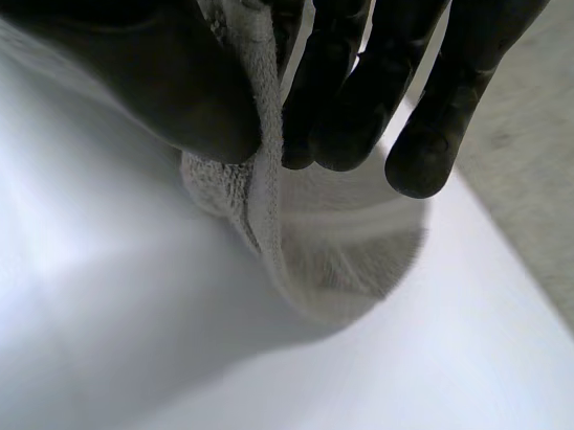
- What's the camera depth reading for the spot at (x=402, y=244)?
- Close to 40.9cm.
- Can you tell if the spot at (x=352, y=383) is closer to the camera than the spot at (x=222, y=404)? Return a boolean.
- False
- Can you tell how far the spot at (x=376, y=337) is from the camera?
- About 32.0cm.
- between the spot at (x=425, y=220) and the spot at (x=471, y=412) which is further from camera
- The spot at (x=425, y=220) is farther.
